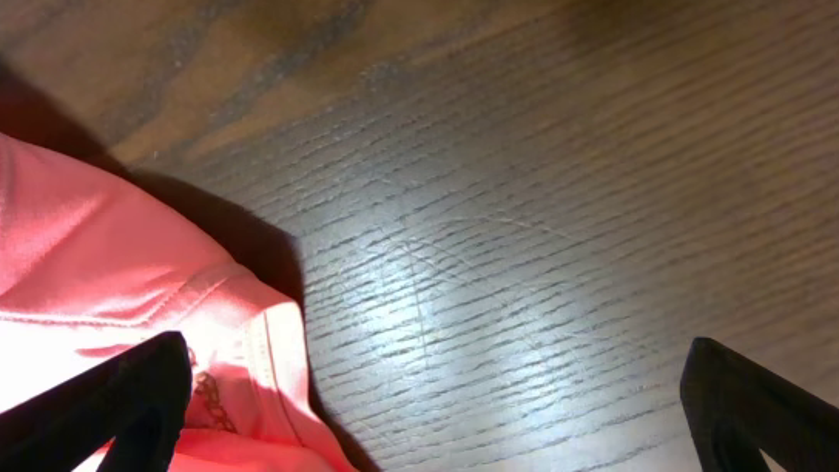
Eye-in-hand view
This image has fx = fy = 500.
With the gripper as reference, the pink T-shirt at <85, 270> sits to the left.
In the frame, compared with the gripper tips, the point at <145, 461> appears lower.
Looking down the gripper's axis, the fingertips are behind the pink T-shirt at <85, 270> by 0.045 meters.
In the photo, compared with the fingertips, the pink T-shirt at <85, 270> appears higher.
